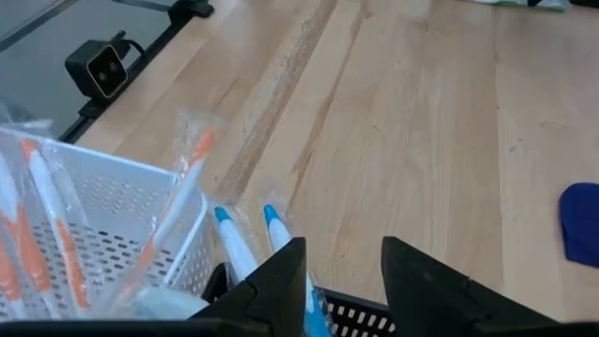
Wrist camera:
Moving straight along its axis, the tool tip reaches the level of the toothbrush seen at [46, 189] after 109 millimetres.
Moving straight along its axis, the tool tip reaches the level of the white basket seen at [121, 186] after 128 millimetres.
Compared with the jaws, the white basket seen at [121, 186] is off to the left.
To reach the toothbrush seen at [46, 189], the hand has to go left.
